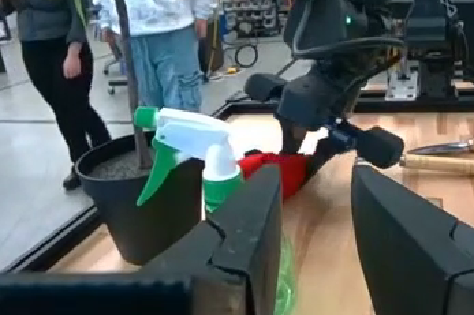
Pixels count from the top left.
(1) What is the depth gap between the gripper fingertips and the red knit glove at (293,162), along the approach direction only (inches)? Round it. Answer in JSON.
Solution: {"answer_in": 12}
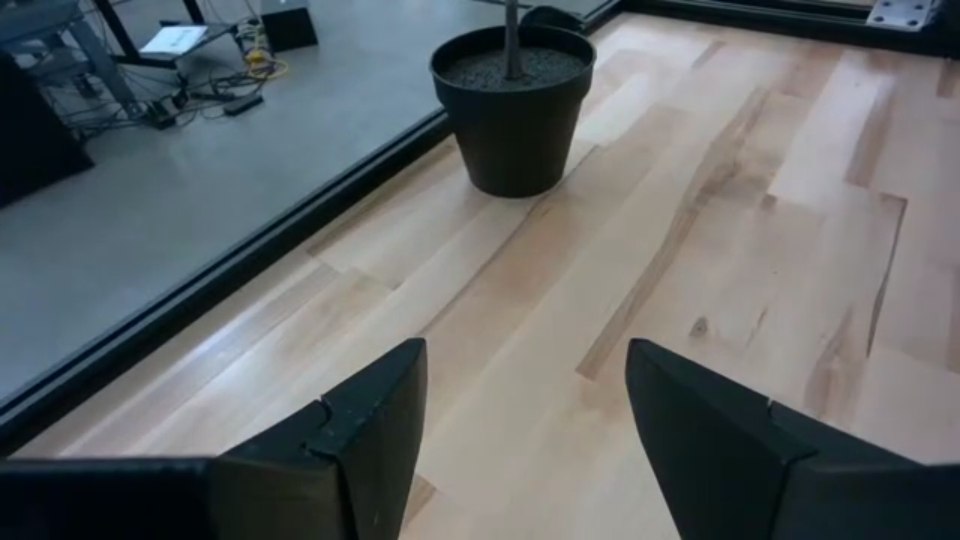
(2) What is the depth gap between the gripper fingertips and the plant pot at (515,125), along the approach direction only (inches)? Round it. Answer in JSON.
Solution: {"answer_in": 10}
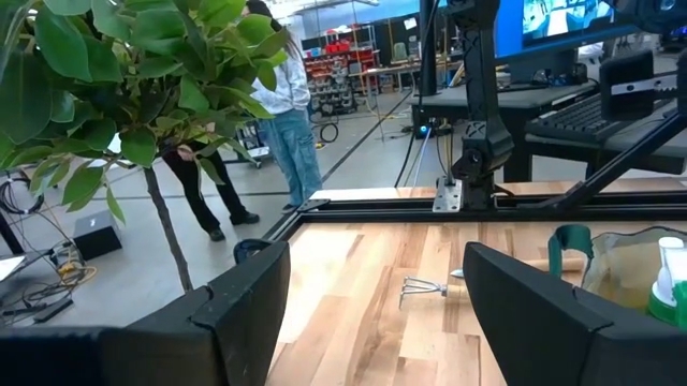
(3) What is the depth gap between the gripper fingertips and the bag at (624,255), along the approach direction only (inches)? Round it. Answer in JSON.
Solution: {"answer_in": 6}
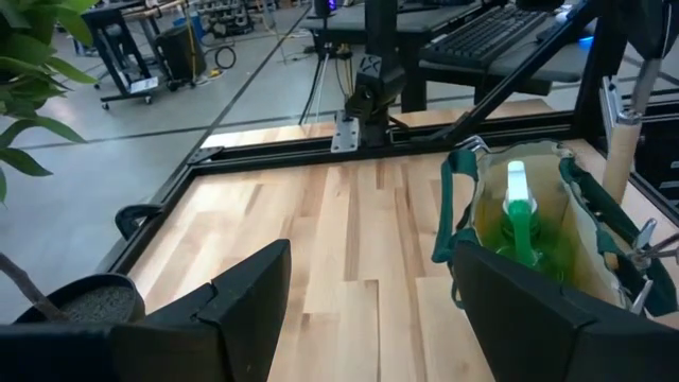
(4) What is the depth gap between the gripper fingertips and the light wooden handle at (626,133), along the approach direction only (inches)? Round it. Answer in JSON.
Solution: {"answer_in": 6}
